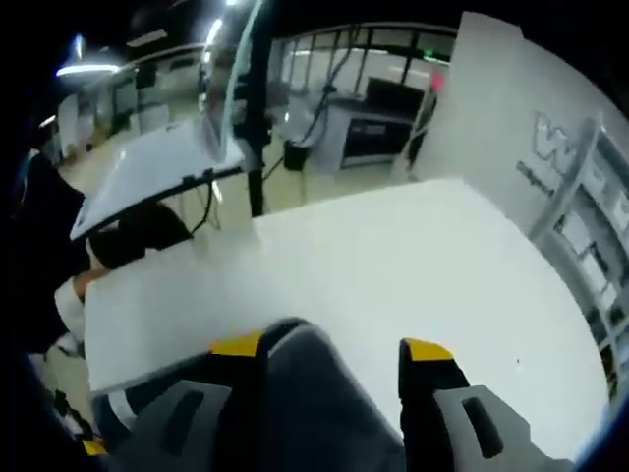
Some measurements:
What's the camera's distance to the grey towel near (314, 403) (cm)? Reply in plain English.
Depth: 15.7 centimeters.
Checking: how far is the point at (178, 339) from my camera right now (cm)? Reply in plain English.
Roughly 17.4 centimeters.
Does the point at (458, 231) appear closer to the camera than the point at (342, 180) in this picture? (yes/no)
yes
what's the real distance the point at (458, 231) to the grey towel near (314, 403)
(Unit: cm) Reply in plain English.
Approximately 45.8 centimeters.
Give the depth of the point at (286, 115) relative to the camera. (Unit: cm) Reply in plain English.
The camera is 203.0 centimeters from the point at (286, 115).
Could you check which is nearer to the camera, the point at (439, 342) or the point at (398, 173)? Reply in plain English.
Pretty sure it's the point at (439, 342).
